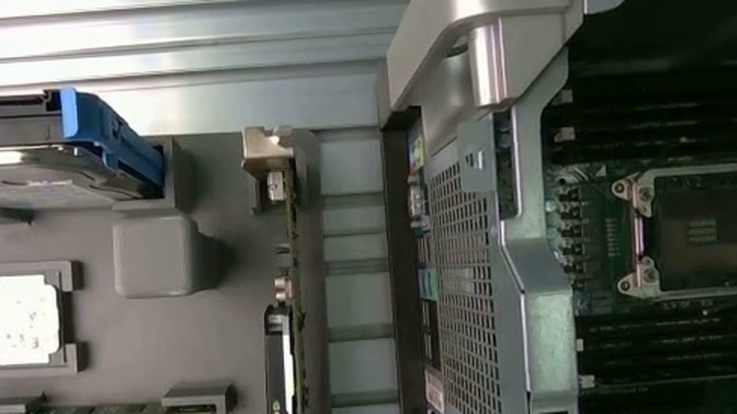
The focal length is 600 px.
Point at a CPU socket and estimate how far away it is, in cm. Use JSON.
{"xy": [704, 221], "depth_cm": 33.9}
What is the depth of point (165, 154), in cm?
31.1
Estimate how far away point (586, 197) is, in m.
0.338
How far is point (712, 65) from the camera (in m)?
0.330
